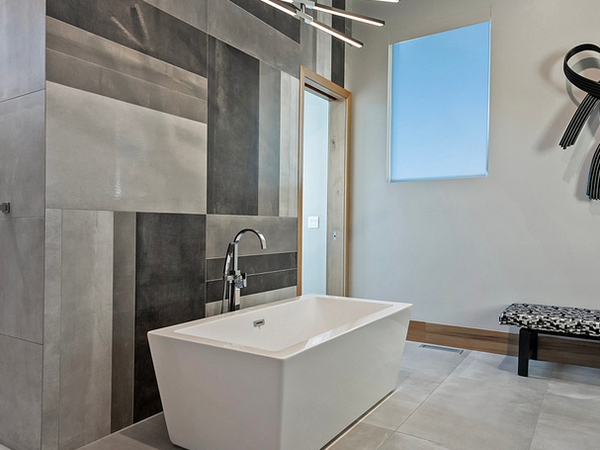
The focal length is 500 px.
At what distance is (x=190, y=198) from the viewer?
2701 mm

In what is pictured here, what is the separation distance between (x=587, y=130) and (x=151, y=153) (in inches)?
121

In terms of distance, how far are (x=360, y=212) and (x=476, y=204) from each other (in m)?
0.99

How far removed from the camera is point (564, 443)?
242cm

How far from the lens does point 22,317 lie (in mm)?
1995

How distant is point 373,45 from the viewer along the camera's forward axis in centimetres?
465

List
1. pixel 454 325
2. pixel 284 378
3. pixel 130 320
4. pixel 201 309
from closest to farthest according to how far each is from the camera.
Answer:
pixel 284 378
pixel 130 320
pixel 201 309
pixel 454 325

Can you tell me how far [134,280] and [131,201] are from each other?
1.25 feet

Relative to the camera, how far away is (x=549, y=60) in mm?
3953

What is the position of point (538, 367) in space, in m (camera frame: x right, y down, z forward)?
(1.65, 1.00, 3.73)

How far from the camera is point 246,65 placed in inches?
126

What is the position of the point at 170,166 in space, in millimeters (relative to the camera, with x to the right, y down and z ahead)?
(-680, -303, 2559)

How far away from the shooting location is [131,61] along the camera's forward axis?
7.64 feet

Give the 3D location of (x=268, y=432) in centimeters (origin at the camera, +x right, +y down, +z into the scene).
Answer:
(-12, 77, 184)

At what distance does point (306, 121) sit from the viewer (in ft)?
16.1

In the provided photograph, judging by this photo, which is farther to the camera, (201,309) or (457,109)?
(457,109)

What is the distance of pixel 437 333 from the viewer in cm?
431

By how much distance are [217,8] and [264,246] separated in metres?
1.44

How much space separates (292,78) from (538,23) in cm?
190

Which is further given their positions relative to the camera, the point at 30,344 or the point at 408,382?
the point at 408,382

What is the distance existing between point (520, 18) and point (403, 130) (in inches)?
46.0

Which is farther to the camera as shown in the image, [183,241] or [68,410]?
[183,241]

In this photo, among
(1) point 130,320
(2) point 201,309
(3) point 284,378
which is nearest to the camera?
(3) point 284,378
